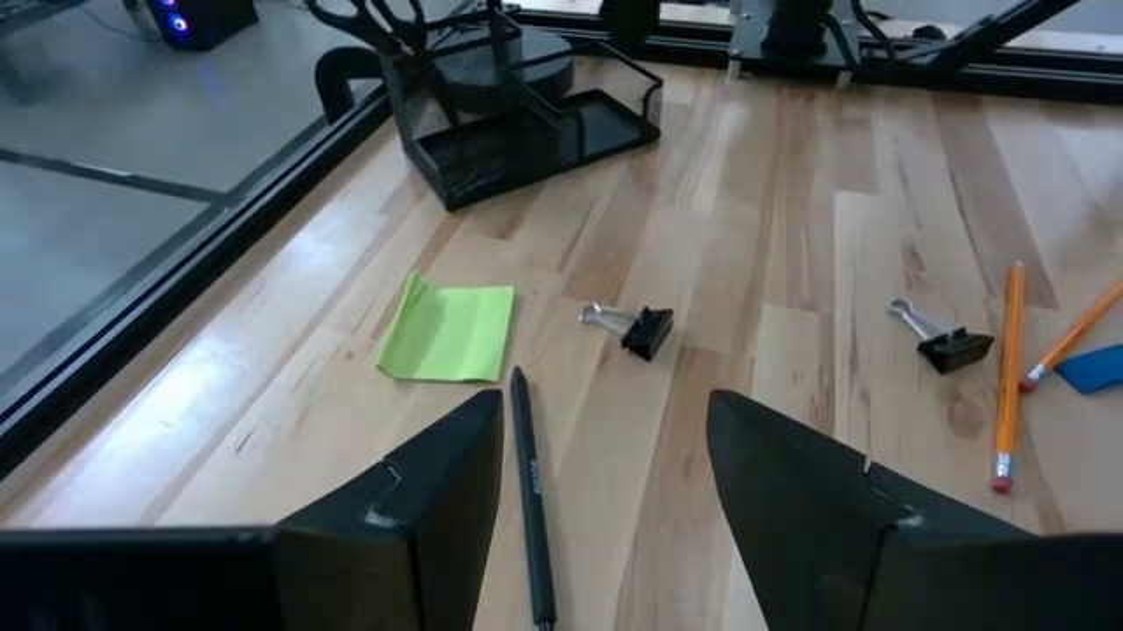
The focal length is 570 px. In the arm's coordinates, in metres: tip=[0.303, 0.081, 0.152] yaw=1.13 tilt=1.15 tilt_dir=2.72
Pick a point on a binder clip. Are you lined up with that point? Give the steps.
Binder clip: at (644, 332)
Spot straight below the gripper: below the picture
Offset right in the picture ≈ 0.031 m
Offset up in the picture ≈ 0.174 m
Picture right, in the arm's axes = (cos(yaw), sin(yaw)) = (cos(1.13), sin(1.13)) = (0.427, 0.904)
Picture up, in the arm's axes = (-sin(yaw), cos(yaw)) = (-0.904, 0.427)
Move = offset right × picture right + offset up × picture up = 0.031 × (0.427, 0.904) + 0.174 × (-0.904, 0.427) = (-0.144, 0.102) m
New position = tip + move = (0.303, 0.081) + (-0.144, 0.102) = (0.159, 0.183) m
Length of the move = √((-0.144)² + 0.102²) = 0.176 m
Lined up (within 0.02 m)? 0.176 ≥ 0.02, so no
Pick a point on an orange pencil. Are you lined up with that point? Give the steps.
Orange pencil: at (1027, 379)
Spot straight below the gripper: below the picture
Offset right in the picture ≈ 0.239 m
Offset up in the picture ≈ 0.135 m
Picture right, in the arm's axes = (cos(yaw), sin(yaw)) = (cos(1.13), sin(1.13)) = (0.427, 0.904)
Picture up, in the arm's axes = (-sin(yaw), cos(yaw)) = (-0.904, 0.427)
Move = offset right × picture right + offset up × picture up = 0.239 × (0.427, 0.904) + 0.135 × (-0.904, 0.427) = (-0.020, 0.274) m
New position = tip + move = (0.303, 0.081) + (-0.020, 0.274) = (0.283, 0.355) m
Length of the move = √((-0.020)² + 0.274²) = 0.275 m
Lined up (within 0.02 m)? 0.275 ≥ 0.02, so no
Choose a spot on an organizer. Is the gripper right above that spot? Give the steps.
Organizer: at (497, 134)
Spot straight below the gripper: below the picture
Offset right in the picture ≈ -0.073 m
Offset up in the picture ≈ 0.390 m
Picture right, in the arm's axes = (cos(yaw), sin(yaw)) = (cos(1.13), sin(1.13)) = (0.427, 0.904)
Picture up, in the arm's axes = (-sin(yaw), cos(yaw)) = (-0.904, 0.427)
Move = offset right × picture right + offset up × picture up = -0.073 × (0.427, 0.904) + 0.390 × (-0.904, 0.427) = (-0.384, 0.101) m
New position = tip + move = (0.303, 0.081) + (-0.384, 0.101) = (-0.081, 0.182) m
Length of the move = √((-0.384)² + 0.101²) = 0.397 m
Lined up (within 0.02 m)? 0.397 ≥ 0.02, so no
